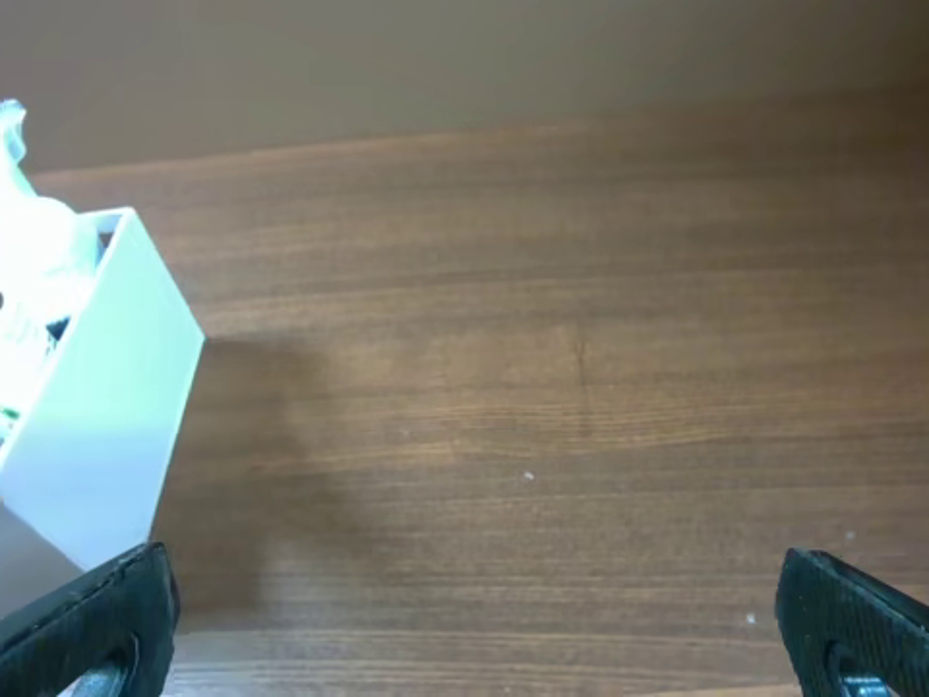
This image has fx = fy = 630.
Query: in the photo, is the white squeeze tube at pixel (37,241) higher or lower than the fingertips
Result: higher
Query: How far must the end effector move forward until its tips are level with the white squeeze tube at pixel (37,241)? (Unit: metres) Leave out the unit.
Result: 0.21
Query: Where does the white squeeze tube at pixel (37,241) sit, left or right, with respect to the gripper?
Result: left
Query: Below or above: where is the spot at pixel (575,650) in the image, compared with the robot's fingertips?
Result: below
